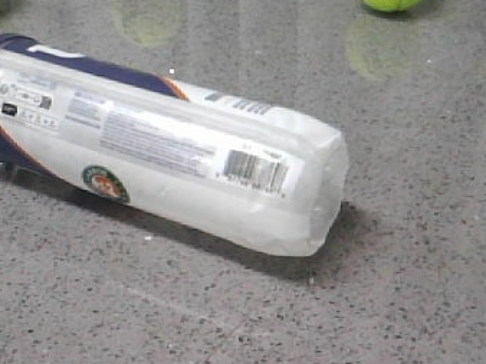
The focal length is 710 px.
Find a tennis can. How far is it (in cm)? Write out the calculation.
Pixel: (157, 143)
Opposite edges: (129, 205), (171, 79)
Apparent size = √((171 − 129)² + (205 − 79)²) = 133 px
True size ≈ 7.0 cm
Distance from the camera = focal length × true size ÷ apparent size = 710 × 7.0 ÷ 133 = 37.4 cm
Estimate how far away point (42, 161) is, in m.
0.396
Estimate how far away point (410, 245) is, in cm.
38.7
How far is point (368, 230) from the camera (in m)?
0.397
